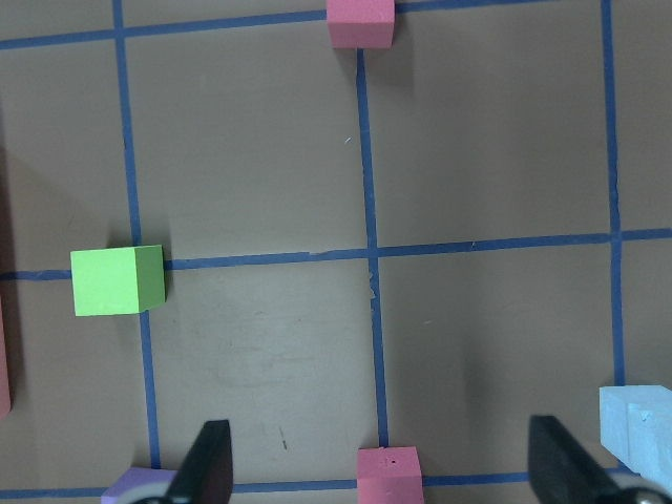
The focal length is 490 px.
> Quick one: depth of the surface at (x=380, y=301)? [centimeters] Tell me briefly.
49.5 cm or so.
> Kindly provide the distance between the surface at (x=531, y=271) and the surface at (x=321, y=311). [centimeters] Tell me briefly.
About 21.4 cm, straight-line.
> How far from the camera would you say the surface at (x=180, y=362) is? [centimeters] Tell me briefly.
Roughly 50.6 cm from the viewpoint.
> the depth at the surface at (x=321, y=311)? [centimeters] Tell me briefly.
I'd estimate 49.8 cm.
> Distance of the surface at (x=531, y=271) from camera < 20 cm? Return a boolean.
False
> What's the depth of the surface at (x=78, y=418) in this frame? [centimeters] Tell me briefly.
That's 51.3 cm.
